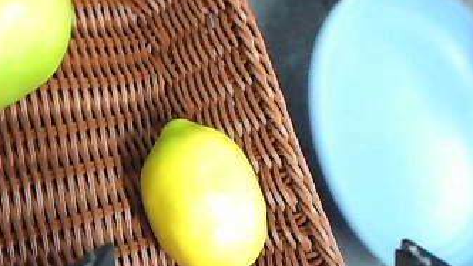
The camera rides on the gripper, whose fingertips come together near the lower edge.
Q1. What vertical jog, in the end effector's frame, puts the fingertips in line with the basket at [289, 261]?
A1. The gripper should go 10.7 cm down.

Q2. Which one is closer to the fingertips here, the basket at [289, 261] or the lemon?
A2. The lemon is nearest.

